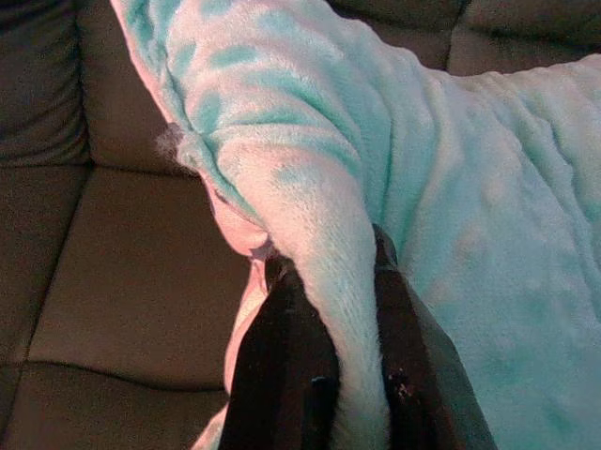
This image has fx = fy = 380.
[request] Using depth, how far is the fabric located at (328, 282) from pixel (196, 101) (millimeters)?
[reply] 65
[request] Given 200 mm, is pixel (573, 277) nearer the camera than that? Yes or no?
[reply] yes
[request] Quick one: pixel (362, 313) nearer the lens than pixel (540, 106)? Yes or no?
[reply] yes
[request] Give the depth of the fabric located at (328, 282) relative to the camera. Answer in millimeters.
[reply] 63
